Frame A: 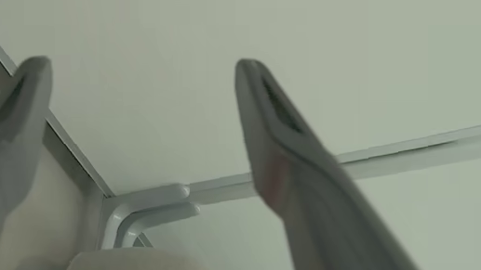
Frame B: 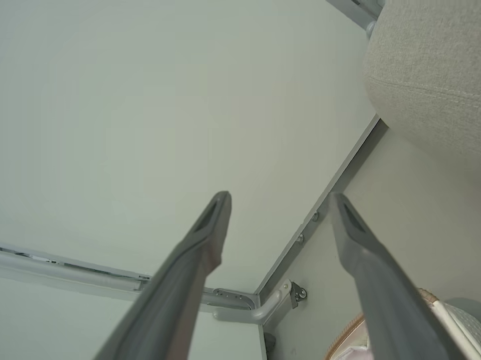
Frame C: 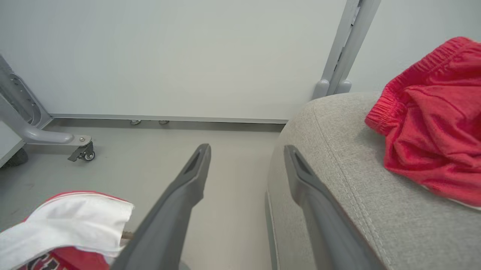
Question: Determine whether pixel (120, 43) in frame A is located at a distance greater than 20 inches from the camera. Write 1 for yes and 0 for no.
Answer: 1

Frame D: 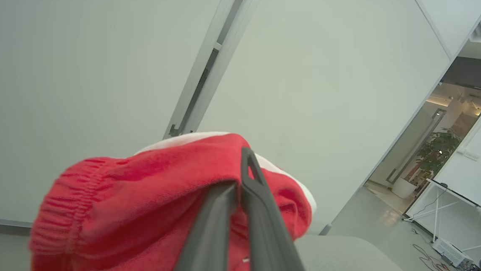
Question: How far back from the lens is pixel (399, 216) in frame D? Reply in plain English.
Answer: Close to 126.4 inches.

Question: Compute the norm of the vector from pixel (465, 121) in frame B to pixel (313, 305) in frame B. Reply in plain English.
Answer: Best guess: 28.4 inches.

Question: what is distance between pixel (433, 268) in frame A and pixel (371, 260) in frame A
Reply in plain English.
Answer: Roughly 47.3 inches in a straight line.

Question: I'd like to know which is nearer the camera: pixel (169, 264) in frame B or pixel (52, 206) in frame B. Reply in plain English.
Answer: Pixel (169, 264) in frame B is closer to the camera.

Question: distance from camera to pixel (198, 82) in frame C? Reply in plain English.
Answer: Pixel (198, 82) in frame C sits about 22.6 inches away.

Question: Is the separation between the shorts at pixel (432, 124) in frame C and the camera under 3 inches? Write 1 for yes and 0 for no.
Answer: 0

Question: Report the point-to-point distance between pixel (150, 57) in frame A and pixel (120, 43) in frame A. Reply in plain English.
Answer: It's about 2.2 inches.

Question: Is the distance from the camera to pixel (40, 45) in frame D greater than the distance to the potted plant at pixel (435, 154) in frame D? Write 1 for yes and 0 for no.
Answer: 0

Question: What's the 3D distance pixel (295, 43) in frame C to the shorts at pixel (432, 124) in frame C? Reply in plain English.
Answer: My estimate is 16.6 inches.

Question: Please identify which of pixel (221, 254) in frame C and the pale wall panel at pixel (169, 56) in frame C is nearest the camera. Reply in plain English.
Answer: Pixel (221, 254) in frame C, by the look of it.

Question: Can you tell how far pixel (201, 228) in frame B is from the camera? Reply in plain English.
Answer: Close to 3.7 inches.

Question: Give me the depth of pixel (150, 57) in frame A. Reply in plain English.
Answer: Approximately 28.1 inches.

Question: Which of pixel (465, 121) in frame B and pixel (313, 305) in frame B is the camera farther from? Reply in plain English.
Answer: Pixel (313, 305) in frame B is the farther one.

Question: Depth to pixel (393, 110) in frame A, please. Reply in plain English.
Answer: It's about 33.0 inches away.

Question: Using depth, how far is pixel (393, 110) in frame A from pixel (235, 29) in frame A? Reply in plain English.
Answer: About 12.6 inches, straight-line.

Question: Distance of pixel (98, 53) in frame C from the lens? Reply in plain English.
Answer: 20.0 inches or so.

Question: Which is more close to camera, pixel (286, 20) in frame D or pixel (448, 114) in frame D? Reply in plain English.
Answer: Going with pixel (286, 20) in frame D.

